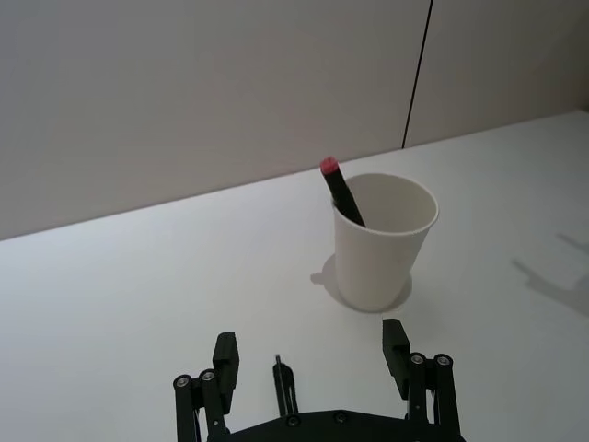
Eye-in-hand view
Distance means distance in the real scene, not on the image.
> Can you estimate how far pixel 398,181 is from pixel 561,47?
They're about 58.0 centimetres apart.
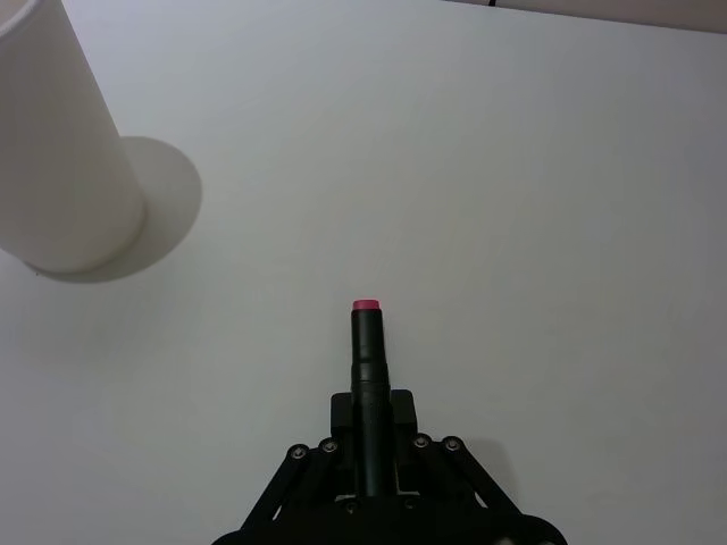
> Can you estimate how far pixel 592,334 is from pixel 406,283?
They're about 9.1 centimetres apart.
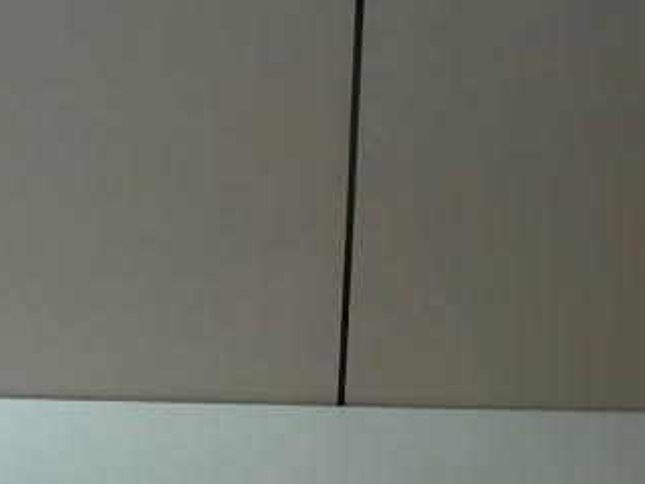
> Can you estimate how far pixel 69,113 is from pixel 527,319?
They're about 33.1 centimetres apart.
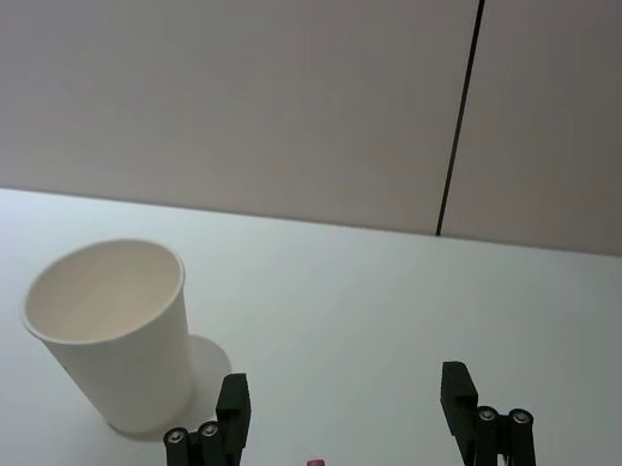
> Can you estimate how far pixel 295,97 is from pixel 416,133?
They're about 13.6 centimetres apart.
